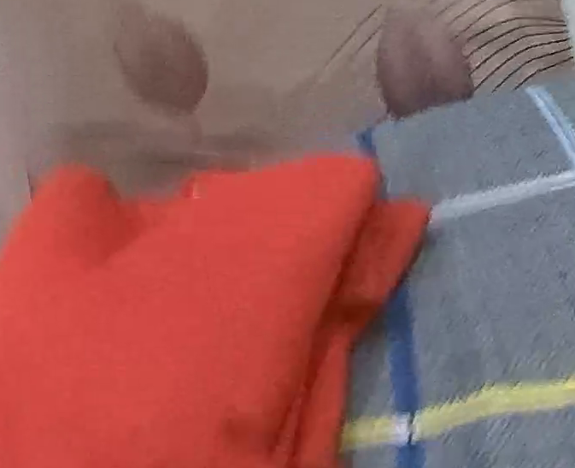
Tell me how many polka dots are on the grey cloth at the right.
The grey cloth has stripes crossing it, not polka dots.
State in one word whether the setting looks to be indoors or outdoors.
Indoors
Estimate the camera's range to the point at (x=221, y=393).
Looks like 15.3cm.
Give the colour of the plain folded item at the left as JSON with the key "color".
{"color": "red"}
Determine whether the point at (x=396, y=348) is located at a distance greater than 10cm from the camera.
yes
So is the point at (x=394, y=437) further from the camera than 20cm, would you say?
no
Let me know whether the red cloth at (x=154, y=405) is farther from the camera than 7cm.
yes
